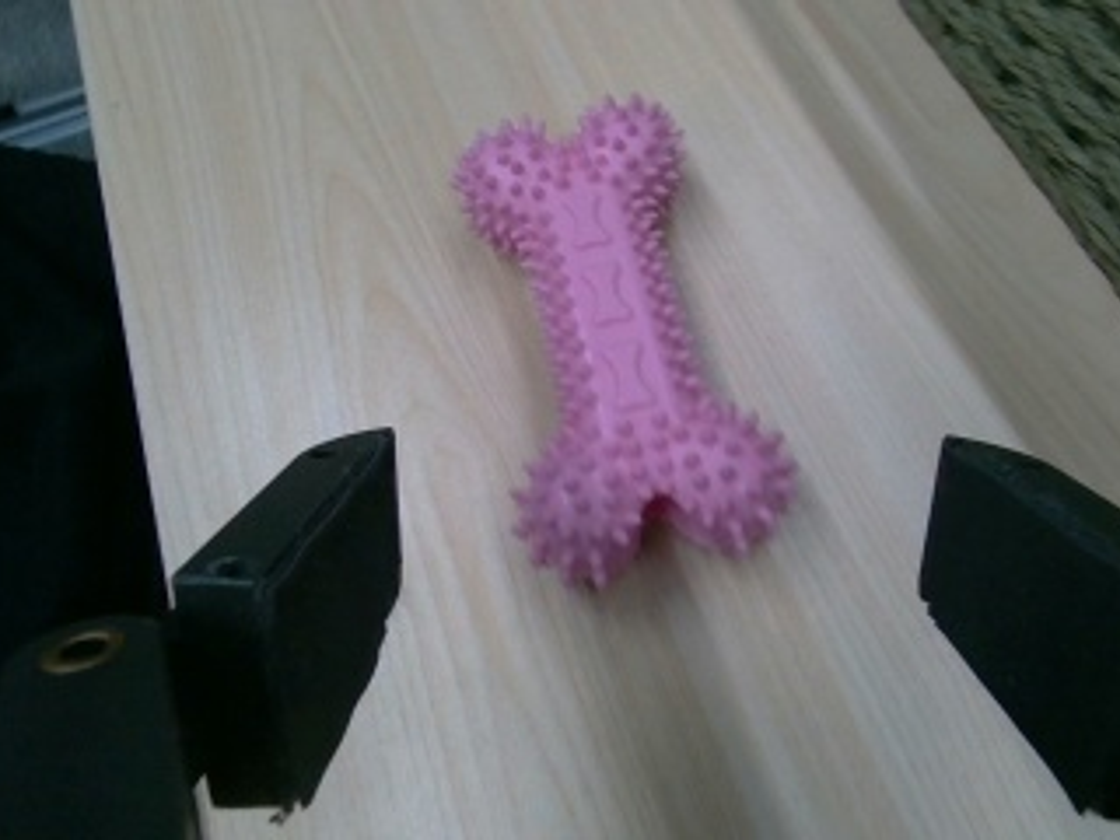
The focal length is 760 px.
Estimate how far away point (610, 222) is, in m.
0.177
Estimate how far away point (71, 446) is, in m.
0.258
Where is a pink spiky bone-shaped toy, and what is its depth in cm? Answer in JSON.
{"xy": [656, 453], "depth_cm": 15.4}
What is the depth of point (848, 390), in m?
0.184
